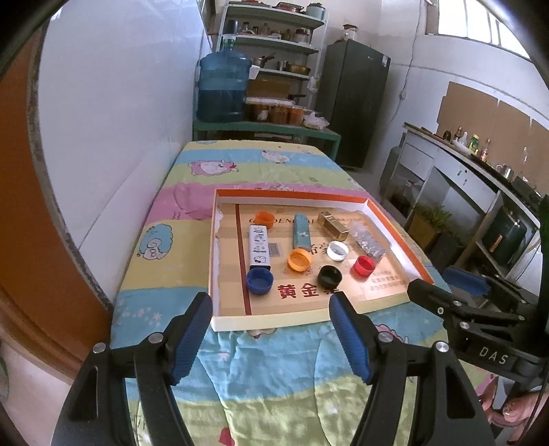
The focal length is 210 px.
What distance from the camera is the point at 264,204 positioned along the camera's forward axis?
36.6 centimetres

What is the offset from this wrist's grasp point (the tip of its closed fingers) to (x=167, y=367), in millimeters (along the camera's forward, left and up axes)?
(-71, 38, -12)

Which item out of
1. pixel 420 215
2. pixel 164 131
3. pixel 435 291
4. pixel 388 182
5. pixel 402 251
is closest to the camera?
pixel 435 291

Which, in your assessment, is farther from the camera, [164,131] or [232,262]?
[164,131]

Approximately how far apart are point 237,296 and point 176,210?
0.196 m

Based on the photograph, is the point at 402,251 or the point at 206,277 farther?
the point at 402,251

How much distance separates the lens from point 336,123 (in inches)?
71.89

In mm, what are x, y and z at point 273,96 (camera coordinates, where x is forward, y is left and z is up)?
(988, -7, 797)

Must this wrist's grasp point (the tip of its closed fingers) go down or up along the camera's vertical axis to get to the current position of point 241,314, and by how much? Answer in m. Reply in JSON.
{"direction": "down", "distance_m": 0.042}

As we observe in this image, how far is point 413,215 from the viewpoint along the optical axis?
47.79 inches

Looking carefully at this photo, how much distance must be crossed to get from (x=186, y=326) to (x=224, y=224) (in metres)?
0.240

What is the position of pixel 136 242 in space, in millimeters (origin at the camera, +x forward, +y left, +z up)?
(270, 204, -5)

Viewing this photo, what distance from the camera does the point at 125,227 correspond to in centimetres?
24.0

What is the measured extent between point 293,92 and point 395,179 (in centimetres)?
143.4

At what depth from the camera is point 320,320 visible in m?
0.205

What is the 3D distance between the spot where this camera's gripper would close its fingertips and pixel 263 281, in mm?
106

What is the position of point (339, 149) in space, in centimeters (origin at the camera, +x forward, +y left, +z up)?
(204.0, -72.7, 96.4)

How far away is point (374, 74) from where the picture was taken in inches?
57.23

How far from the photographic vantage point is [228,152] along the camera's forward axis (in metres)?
0.582

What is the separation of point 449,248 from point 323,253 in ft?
3.883

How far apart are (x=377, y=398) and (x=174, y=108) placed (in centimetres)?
67.0

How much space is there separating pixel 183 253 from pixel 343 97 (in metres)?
2.131

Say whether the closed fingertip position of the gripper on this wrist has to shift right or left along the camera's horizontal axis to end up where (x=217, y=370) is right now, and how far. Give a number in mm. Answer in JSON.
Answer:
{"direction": "left", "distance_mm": 49}

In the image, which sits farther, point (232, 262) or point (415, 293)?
point (232, 262)

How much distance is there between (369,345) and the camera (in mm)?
69

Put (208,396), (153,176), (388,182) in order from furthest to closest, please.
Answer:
(388,182) → (153,176) → (208,396)

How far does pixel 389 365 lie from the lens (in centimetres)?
5.6
